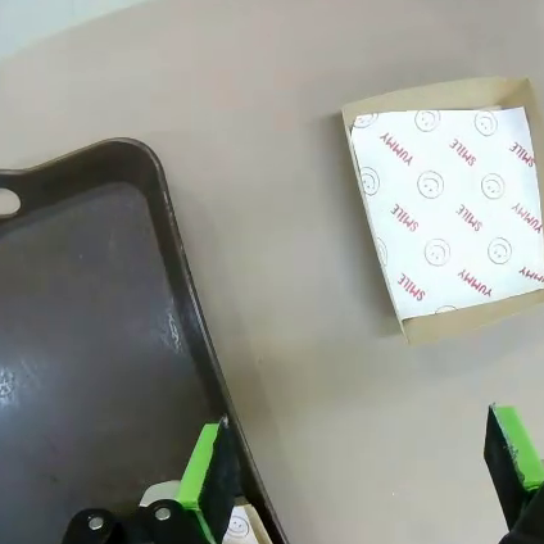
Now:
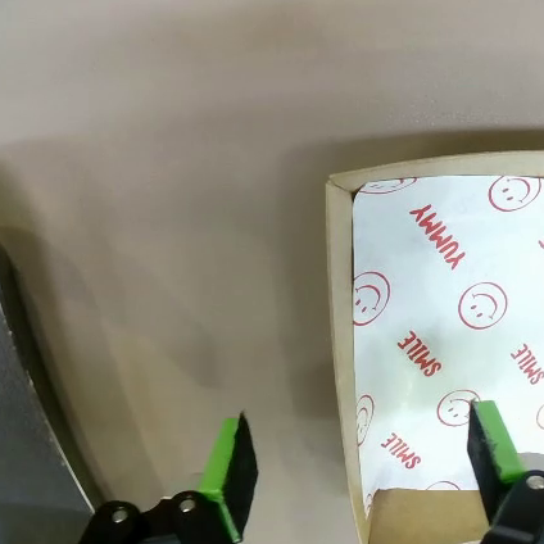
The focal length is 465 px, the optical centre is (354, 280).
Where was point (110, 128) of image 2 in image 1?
[221, 120]
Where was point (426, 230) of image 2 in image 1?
[390, 146]
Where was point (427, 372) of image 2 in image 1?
[412, 229]
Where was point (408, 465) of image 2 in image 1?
[418, 298]
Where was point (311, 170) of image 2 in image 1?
[328, 128]
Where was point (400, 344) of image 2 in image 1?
[392, 212]
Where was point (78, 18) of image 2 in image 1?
[195, 68]
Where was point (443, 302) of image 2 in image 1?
[408, 184]
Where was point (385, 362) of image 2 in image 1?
[387, 223]
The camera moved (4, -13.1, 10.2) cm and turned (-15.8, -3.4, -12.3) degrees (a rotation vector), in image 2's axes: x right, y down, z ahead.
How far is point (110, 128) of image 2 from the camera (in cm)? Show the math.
In image 1: (221, 120)
Lens distortion: too large to triangulate
Depth by eye ≈ 12.7 cm
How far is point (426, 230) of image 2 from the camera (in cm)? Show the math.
In image 1: (390, 146)
Lens distortion: small
Without the rotation = (390, 146) rotated by (15.8, 3.4, 12.3) degrees = (471, 6)
Shift in y = 6 - 230 = -224 px
Pixels from centre = 6 - 280 = -274 px
Depth = (focal length · move down - pixels from centre · move ahead) / shift = (465 · (-13.1) - (-274) · 10.2) / (-224) = (-6091.5 - (-2794.8)) / (-224) = -3296.7 / (-224) = 14.7 cm
